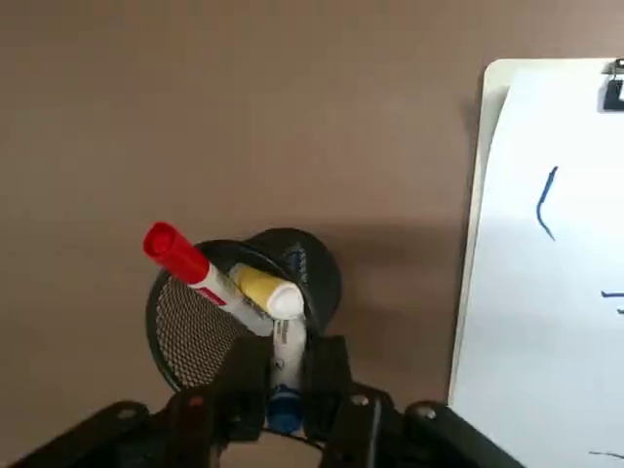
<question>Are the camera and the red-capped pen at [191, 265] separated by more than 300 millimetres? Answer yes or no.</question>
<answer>No.</answer>
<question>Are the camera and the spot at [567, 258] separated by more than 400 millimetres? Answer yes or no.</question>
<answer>No.</answer>
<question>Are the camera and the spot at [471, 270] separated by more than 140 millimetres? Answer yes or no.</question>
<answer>Yes.</answer>
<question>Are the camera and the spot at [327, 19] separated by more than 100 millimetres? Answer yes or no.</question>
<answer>Yes.</answer>
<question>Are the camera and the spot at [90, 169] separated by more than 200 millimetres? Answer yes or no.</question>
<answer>Yes.</answer>
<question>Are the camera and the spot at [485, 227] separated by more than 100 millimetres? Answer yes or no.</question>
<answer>Yes.</answer>
